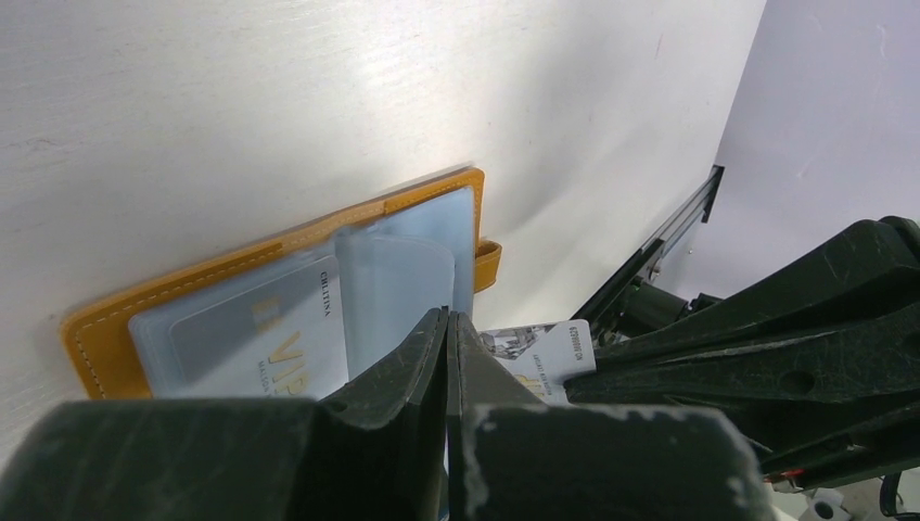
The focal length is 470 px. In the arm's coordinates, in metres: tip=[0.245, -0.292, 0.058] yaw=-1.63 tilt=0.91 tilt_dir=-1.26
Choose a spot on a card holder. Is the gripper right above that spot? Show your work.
Card holder: pixel (93, 330)
Where the gripper would land: (356, 263)
Error right in the image: about -0.078 m
Error up in the image: about 0.020 m, after correcting for the viewing angle (in raw pixels, the point is below the landing spot)
Image right, in the arm's axes = (cos(yaw), sin(yaw)) = (cos(-1.63), sin(-1.63)) = (-0.059, -0.998)
Image up, in the arm's axes = (-sin(yaw), cos(yaw)) = (0.998, -0.059)
Move = error right * image right + error up * image up = -0.078 * (-0.059, -0.998) + 0.020 * (0.998, -0.059) = (0.025, 0.077) m
Target = tip + move = (0.245, -0.292) + (0.025, 0.077) = (0.270, -0.215) m
Length of the move = sqrt(0.025^2 + 0.077^2) = 0.081 m
Lined up (within 0.02 m)? 0.081 >= 0.02, so no
